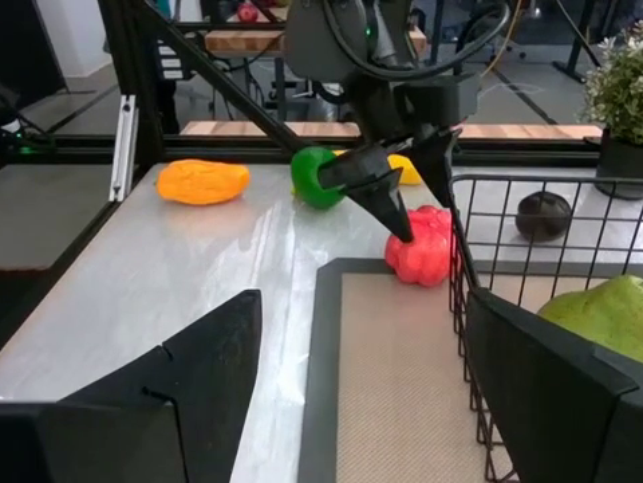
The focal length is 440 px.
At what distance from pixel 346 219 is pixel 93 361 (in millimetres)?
305

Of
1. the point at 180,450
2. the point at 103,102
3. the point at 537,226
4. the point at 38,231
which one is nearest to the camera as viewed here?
the point at 180,450

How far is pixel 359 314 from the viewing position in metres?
0.400

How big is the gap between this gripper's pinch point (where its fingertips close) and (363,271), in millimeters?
344

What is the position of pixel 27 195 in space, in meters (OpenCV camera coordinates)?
(-1.557, -0.246, 2.324)

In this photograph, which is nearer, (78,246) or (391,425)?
(391,425)

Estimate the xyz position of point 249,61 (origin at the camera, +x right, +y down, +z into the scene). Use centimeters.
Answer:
(-25.5, -64.3, 155.0)

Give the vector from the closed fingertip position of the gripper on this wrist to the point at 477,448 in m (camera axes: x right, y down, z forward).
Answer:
(0.093, 0.123, 0.184)

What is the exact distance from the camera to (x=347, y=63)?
0.310m

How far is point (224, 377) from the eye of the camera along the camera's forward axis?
78 millimetres

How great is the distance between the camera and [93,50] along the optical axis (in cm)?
357.0

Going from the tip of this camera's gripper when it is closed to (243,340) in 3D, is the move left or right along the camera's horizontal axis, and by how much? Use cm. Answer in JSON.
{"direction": "left", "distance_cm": 2.9}

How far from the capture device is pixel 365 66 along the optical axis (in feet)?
1.008

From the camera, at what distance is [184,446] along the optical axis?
2.47 inches

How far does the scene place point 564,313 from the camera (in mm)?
313

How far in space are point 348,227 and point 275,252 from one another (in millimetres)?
96

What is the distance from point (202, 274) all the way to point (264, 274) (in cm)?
6.3

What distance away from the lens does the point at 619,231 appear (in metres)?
0.507

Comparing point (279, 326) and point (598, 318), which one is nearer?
point (598, 318)

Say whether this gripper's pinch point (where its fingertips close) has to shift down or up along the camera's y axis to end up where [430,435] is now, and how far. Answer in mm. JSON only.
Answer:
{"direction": "down", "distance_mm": 117}

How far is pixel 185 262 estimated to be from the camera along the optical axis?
0.469 m

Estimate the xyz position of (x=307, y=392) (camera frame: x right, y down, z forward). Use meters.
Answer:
(-0.011, 0.115, 0.333)

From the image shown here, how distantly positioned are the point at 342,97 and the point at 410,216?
14.1cm

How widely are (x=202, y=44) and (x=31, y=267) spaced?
113.7 centimetres

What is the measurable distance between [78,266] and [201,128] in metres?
0.387

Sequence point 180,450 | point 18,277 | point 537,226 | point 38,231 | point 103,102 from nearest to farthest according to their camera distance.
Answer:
point 180,450
point 537,226
point 18,277
point 38,231
point 103,102
